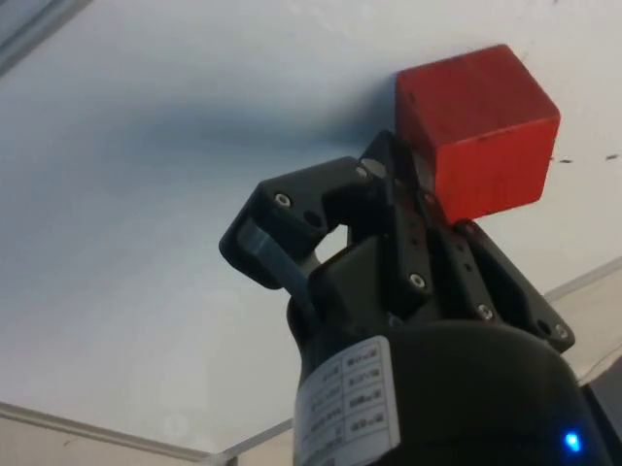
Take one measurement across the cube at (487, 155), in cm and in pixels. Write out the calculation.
True size: about 7.0 cm
Edges: (460, 56), (502, 210)
Size in the image = sqrt((502 - 460)^2 + (210 - 56)^2) = 160 px
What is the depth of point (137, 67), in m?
0.23
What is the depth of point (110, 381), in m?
0.40
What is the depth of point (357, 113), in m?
0.27
